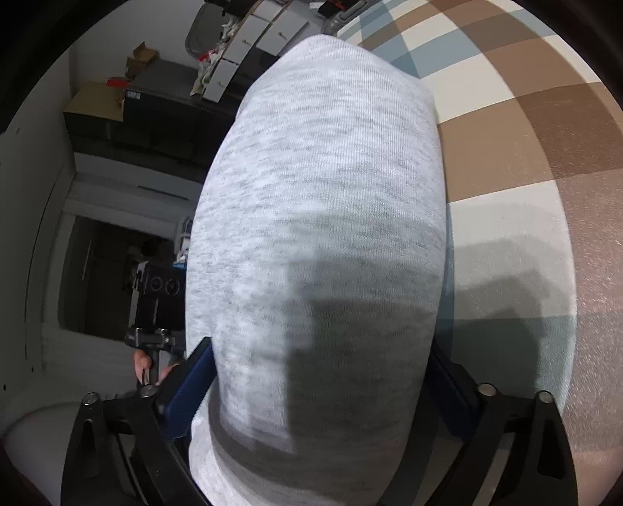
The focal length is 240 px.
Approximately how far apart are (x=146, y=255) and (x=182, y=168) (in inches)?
63.71

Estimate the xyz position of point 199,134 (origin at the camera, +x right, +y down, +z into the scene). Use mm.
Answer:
(-1060, -1217, 1728)

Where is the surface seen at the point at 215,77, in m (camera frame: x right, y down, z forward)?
(-0.692, -1.308, 1.133)

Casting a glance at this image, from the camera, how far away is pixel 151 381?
0.887 feet

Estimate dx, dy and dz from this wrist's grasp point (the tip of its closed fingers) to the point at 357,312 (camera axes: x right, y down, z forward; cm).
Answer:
(1.1, -2.3, -5.3)

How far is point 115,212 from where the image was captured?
86.73 inches

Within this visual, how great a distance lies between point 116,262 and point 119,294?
21.12 inches

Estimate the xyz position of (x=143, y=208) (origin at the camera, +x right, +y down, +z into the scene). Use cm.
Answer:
(-223.0, -80.7, 244.3)

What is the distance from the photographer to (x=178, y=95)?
4.146 feet

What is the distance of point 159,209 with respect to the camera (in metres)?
2.593

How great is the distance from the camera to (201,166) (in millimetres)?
2279

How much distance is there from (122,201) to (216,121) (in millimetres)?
1811

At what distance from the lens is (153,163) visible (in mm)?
2088

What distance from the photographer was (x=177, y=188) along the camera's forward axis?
2518 mm

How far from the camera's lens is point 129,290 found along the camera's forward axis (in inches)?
119.94

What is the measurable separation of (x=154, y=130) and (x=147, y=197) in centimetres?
117.6

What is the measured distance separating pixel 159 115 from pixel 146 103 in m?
0.185

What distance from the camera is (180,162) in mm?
2147

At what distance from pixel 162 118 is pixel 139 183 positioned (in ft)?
4.237
